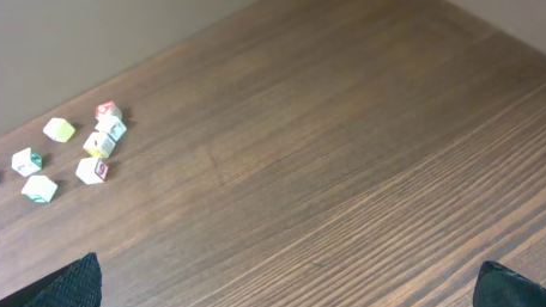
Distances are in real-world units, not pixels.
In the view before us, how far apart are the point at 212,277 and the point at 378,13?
524 mm

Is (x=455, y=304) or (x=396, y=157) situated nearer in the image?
(x=455, y=304)

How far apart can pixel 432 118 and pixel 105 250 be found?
0.479 meters

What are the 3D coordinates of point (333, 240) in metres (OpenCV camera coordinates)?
(0.072, 0.103, 0.461)

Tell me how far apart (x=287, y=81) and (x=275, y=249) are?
0.287 meters

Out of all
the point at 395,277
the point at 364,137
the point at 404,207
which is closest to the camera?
the point at 395,277

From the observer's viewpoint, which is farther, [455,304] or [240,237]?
[240,237]

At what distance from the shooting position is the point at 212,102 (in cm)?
65.5

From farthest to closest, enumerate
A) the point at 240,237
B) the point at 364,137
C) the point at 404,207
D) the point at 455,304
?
the point at 364,137 > the point at 240,237 > the point at 404,207 > the point at 455,304

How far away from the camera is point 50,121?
0.686 meters

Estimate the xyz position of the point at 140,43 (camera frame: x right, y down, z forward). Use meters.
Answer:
(-0.258, -0.216, 0.759)

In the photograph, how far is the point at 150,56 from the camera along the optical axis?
784 mm

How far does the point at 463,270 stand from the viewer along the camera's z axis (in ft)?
1.327

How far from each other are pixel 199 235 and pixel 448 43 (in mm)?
476

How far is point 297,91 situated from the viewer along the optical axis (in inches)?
24.35

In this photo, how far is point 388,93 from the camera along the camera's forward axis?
22.31 inches

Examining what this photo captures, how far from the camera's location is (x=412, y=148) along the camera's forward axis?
504mm

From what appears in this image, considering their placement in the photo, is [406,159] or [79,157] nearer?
[406,159]

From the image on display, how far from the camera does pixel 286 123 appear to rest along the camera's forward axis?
1.918 feet

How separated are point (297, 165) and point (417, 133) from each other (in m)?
0.167

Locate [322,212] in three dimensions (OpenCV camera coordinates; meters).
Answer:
(0.062, 0.073, 0.486)

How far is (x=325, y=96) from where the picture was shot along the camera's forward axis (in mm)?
596

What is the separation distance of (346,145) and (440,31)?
0.269m
